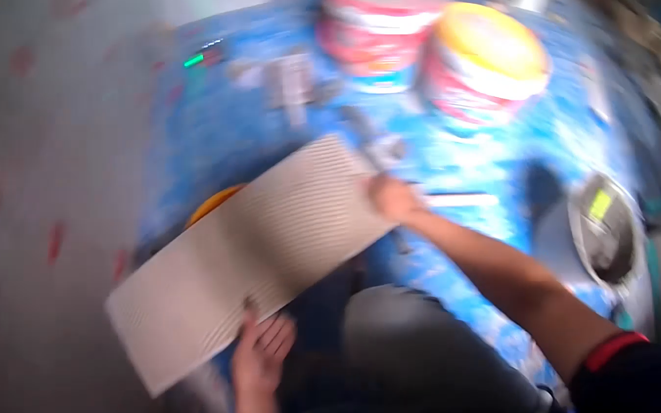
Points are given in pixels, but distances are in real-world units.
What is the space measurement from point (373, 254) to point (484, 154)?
0.480 metres

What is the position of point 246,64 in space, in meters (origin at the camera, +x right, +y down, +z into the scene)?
(-0.282, -0.471, 0.890)

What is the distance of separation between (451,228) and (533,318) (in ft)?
0.566

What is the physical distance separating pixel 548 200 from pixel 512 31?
548 mm

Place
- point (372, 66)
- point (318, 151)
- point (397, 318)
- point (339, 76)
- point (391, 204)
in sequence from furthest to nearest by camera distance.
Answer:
1. point (339, 76)
2. point (372, 66)
3. point (318, 151)
4. point (391, 204)
5. point (397, 318)

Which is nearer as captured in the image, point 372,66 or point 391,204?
point 391,204

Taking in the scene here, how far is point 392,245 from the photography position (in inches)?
29.23

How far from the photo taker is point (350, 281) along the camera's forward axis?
0.701 meters

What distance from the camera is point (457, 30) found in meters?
0.590

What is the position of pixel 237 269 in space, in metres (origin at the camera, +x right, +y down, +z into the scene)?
(-0.158, 0.104, 0.484)

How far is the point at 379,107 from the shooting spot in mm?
964

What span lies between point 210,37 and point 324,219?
91.1 centimetres

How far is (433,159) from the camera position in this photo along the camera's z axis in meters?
0.859

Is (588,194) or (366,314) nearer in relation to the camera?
(366,314)

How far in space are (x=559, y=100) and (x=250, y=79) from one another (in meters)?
1.223

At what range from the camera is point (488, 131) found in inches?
32.91

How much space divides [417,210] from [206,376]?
2.166ft

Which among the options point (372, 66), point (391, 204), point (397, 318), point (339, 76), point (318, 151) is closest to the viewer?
point (397, 318)

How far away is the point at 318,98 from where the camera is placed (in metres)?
0.833

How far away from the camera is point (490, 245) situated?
14.11 inches

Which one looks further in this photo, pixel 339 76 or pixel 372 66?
pixel 339 76

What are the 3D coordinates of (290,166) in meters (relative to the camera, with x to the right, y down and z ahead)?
(-0.071, -0.072, 0.535)

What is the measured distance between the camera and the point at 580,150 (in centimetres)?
93.9
